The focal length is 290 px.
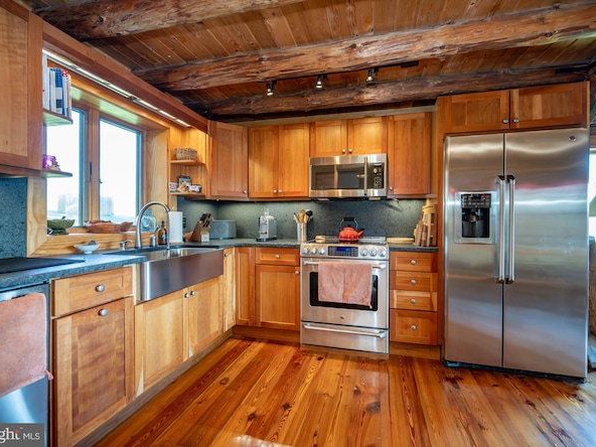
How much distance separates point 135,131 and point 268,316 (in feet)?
7.37

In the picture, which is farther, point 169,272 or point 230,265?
point 230,265

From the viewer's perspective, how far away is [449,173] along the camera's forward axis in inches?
95.4

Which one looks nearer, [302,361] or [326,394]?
[326,394]

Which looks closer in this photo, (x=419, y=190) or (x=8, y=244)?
(x=8, y=244)

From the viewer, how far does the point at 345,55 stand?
2131mm

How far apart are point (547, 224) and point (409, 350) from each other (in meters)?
1.50

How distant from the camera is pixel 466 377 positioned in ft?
7.48

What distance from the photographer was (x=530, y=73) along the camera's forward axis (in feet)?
8.10

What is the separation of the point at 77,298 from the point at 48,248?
67 centimetres

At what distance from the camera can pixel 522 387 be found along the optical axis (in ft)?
7.02

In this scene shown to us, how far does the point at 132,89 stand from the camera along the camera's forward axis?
7.21 feet

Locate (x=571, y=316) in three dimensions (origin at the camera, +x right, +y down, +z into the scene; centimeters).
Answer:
(204, 70, 221)

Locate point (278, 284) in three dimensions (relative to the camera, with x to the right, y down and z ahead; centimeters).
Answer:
(-20, 61, 291)

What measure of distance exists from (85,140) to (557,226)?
3.67m

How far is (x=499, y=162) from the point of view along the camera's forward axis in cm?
232

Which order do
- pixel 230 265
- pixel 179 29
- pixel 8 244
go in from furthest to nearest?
1. pixel 230 265
2. pixel 179 29
3. pixel 8 244

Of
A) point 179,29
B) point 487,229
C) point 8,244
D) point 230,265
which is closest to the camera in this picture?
point 8,244

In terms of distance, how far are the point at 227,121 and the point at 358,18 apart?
2129 mm

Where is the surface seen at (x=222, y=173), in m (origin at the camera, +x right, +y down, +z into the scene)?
(-0.82, -0.54, 3.18)

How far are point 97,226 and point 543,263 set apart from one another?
338 cm

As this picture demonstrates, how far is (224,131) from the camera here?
126 inches

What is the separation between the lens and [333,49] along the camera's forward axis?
2124mm
